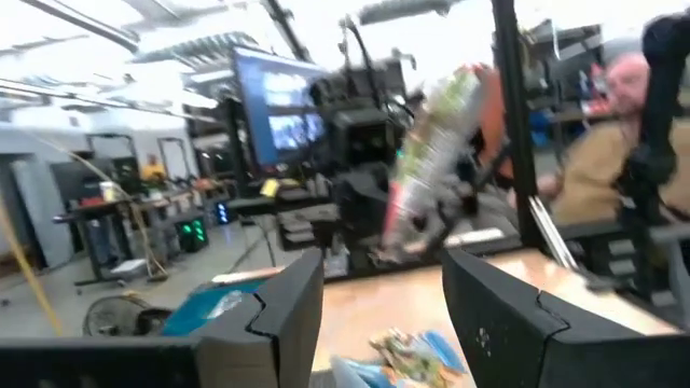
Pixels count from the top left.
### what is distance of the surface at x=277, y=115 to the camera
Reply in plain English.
Roughly 1.31m.

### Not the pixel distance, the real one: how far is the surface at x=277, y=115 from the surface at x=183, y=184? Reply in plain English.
Somewhere around 4.52m.

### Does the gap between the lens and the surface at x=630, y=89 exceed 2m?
no

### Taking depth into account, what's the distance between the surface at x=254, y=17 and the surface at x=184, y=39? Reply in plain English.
Around 0.98m, point to point.

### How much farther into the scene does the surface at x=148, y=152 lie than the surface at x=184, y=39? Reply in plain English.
0.70m behind.

